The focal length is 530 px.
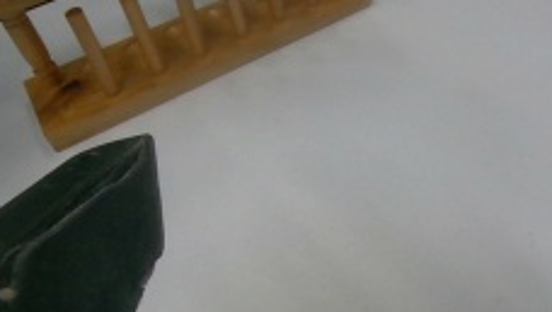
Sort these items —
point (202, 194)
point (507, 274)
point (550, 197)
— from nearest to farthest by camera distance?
point (507, 274), point (550, 197), point (202, 194)

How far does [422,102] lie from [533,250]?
0.115 m

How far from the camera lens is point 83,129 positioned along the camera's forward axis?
343 mm

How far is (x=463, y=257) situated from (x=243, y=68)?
20.2 cm

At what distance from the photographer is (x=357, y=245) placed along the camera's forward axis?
25.5cm

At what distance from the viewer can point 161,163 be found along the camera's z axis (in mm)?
322

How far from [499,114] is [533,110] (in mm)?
21

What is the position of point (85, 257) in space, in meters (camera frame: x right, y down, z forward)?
(-0.023, 0.013, 0.072)

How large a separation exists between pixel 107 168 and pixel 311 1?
323 mm

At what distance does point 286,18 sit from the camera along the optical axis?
1.229ft

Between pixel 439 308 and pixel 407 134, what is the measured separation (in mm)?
107

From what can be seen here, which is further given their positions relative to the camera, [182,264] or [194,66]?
[194,66]

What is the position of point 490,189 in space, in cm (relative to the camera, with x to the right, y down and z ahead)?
(11.0, 1.8, 26.0)

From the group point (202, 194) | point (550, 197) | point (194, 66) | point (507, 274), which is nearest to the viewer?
point (507, 274)

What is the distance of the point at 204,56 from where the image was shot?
360mm

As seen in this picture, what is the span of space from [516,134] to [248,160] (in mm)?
154

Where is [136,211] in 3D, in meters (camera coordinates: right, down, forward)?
(-0.020, 0.008, 0.082)

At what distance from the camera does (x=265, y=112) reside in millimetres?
334

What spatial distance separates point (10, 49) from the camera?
442 millimetres

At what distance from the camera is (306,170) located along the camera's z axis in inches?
11.62

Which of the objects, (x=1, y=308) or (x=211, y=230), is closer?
(x=1, y=308)

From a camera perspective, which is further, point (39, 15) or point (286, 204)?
point (39, 15)

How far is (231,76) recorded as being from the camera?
1.201 feet
